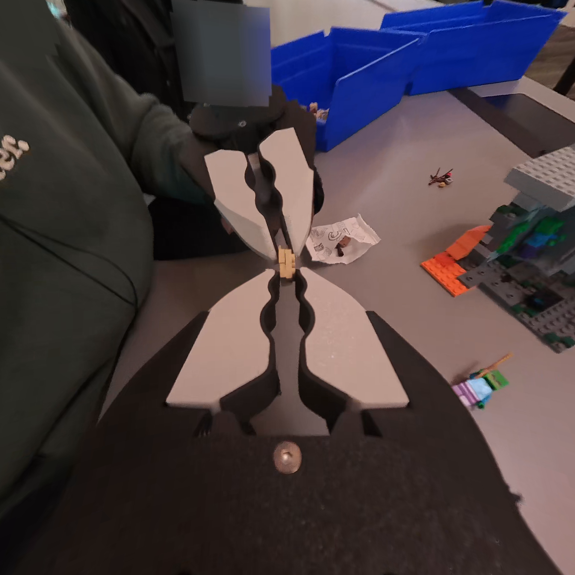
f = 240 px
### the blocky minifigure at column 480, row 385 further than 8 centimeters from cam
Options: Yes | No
Yes

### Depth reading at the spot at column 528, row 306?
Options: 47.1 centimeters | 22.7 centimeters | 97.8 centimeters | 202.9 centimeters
22.7 centimeters

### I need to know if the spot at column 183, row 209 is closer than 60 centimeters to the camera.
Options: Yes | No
Yes

